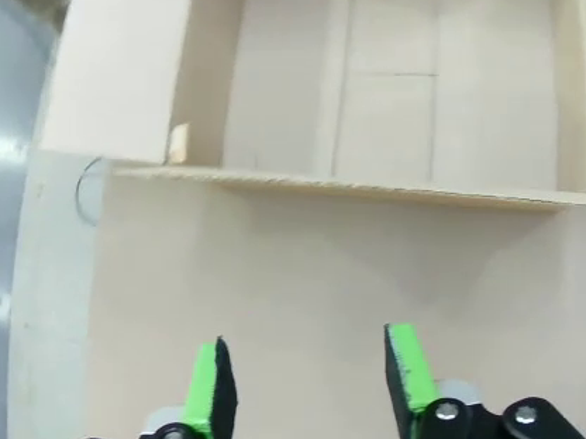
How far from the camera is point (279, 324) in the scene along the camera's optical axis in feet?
1.65

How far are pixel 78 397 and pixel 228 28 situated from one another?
1.48 m

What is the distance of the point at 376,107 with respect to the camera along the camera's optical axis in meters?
0.50

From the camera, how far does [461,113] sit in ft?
1.55

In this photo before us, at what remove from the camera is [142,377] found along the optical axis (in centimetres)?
54.1

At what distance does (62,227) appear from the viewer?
1641 millimetres

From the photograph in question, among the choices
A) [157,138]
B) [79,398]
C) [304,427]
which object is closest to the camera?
[157,138]

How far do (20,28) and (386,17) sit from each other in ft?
6.17

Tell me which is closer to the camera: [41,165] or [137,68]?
[137,68]

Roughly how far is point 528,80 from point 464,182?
123 mm

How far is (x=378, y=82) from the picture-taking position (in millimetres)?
498

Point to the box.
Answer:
(372, 187)

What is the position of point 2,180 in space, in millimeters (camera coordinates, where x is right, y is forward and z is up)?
(-1126, 1757, 148)

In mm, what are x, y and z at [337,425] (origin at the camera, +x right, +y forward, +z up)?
(46, 478, -204)

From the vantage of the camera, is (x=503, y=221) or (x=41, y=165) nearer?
(x=503, y=221)

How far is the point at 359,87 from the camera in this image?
1.651 feet

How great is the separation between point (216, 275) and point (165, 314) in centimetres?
7.6

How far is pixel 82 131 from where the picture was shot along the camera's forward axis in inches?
17.01
